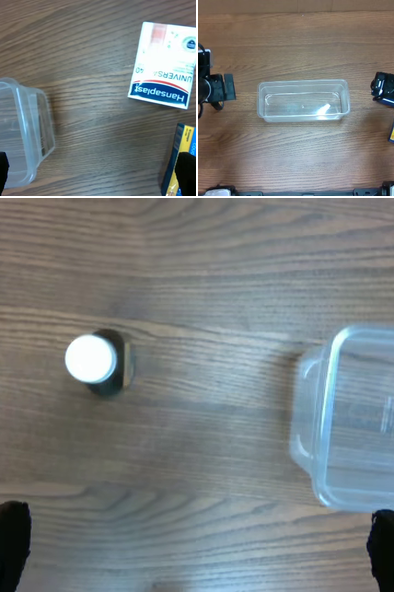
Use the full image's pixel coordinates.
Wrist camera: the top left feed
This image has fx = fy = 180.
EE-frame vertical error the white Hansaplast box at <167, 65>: up by 1.3 cm
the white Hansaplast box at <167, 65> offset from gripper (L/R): right by 10.2 cm
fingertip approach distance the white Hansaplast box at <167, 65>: 15.7 cm
